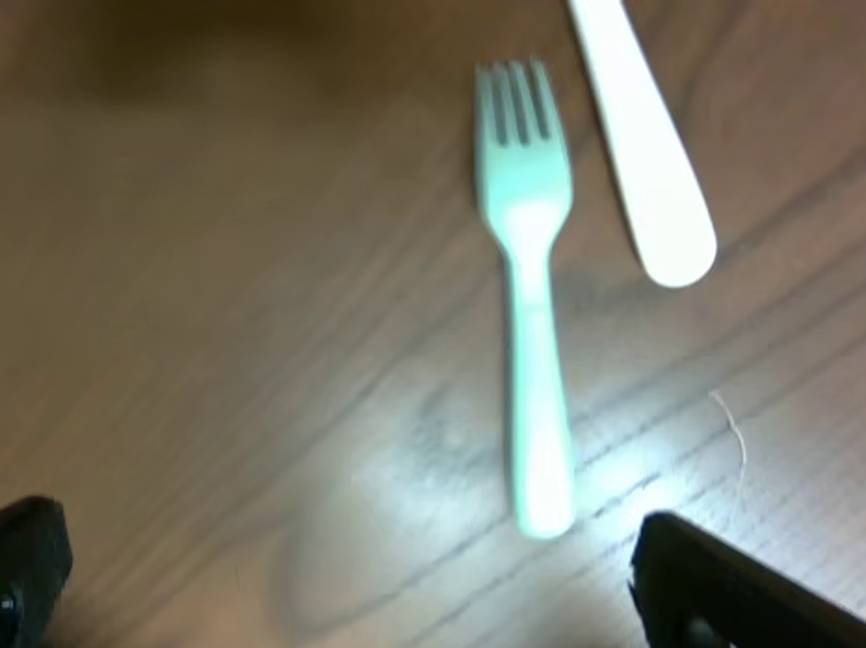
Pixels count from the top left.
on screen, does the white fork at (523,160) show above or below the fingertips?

above

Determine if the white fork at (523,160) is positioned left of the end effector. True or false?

false

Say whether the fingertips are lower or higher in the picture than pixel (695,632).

higher

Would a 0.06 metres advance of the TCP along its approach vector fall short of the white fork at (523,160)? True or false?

true

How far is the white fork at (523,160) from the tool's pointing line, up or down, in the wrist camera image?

up by 0.043 metres

